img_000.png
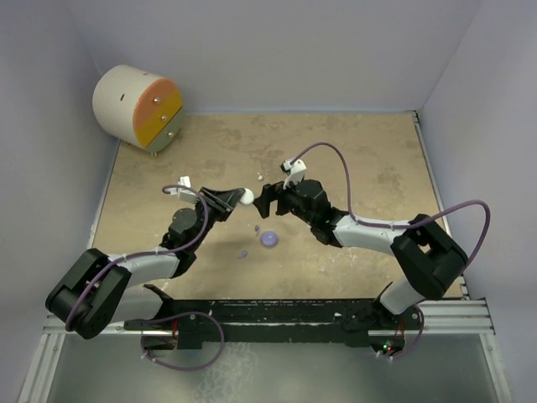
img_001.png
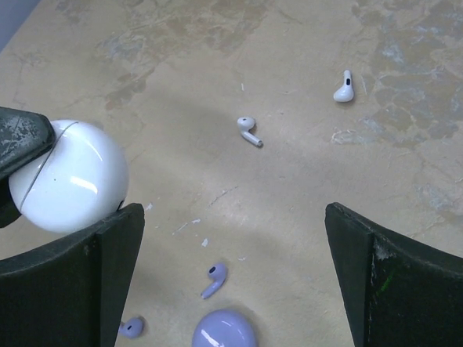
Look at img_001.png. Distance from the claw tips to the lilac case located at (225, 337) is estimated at 128mm.
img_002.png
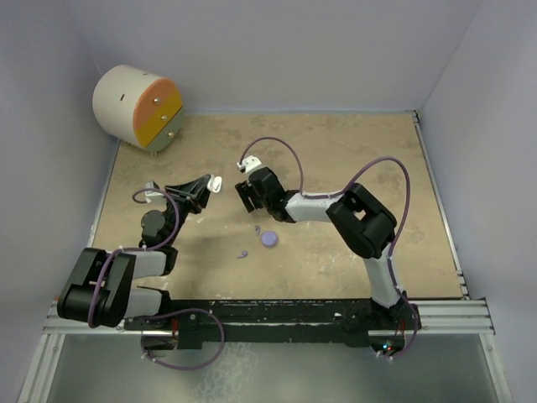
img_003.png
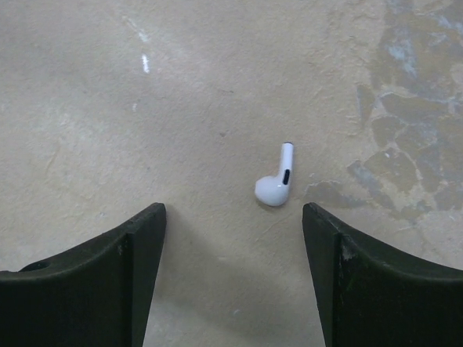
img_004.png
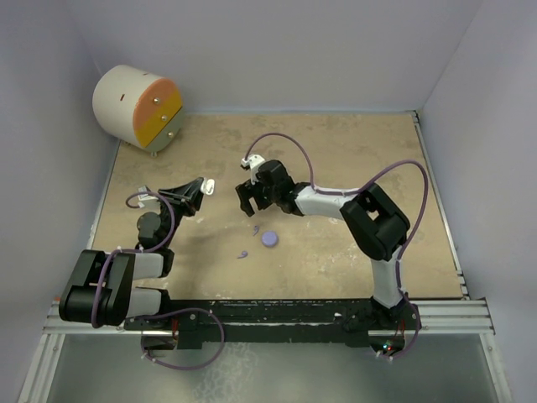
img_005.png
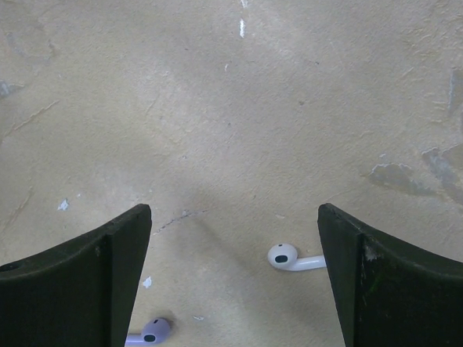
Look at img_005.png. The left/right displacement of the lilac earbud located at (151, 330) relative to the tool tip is 46mm to the left.
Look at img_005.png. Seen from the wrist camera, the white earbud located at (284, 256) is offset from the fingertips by 28mm to the right.
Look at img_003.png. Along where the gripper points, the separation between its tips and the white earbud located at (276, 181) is 17mm.
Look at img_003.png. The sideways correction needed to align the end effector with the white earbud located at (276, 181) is 22mm to the right.
